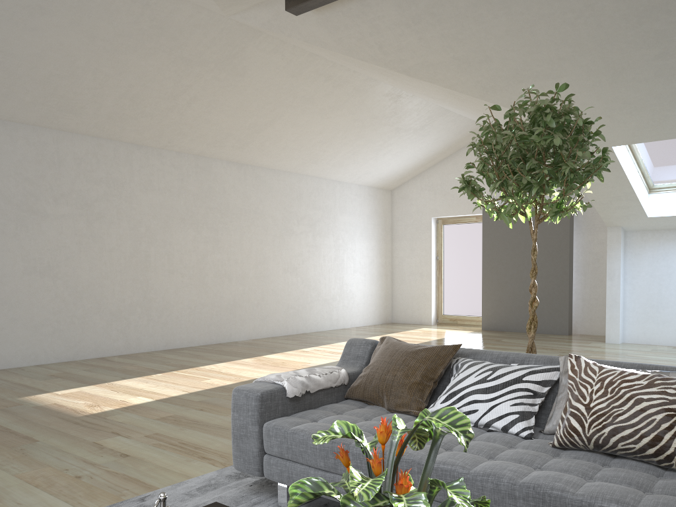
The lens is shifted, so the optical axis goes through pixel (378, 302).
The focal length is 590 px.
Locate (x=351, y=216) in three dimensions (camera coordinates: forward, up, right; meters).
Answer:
(11.24, 1.64, -0.52)

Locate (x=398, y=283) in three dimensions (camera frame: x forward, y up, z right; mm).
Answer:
(12245, 388, 415)

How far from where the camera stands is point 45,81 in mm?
6115

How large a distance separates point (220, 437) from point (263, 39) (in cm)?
466

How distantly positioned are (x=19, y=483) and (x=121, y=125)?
544cm

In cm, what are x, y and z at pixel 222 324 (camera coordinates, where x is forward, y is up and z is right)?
(893, -34, -237)

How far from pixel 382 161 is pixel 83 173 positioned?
5.15 m

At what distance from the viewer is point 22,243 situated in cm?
669

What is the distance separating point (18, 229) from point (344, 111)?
4499 mm

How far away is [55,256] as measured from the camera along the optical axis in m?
6.97

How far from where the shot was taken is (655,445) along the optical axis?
194 cm

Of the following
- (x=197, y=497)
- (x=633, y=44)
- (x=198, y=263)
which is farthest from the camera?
(x=198, y=263)

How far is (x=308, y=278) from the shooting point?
10363 millimetres

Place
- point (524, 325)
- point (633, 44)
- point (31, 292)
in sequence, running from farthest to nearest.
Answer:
point (524, 325), point (31, 292), point (633, 44)

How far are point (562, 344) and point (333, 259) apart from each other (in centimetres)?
443

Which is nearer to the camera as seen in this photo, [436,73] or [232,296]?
[436,73]

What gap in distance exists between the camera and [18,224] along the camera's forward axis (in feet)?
21.8

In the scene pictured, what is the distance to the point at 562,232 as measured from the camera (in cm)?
976

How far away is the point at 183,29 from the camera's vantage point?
5986 millimetres

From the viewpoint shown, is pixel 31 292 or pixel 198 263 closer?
pixel 31 292

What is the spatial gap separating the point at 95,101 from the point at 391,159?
533cm

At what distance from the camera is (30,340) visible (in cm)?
678

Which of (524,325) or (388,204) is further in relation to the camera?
(388,204)
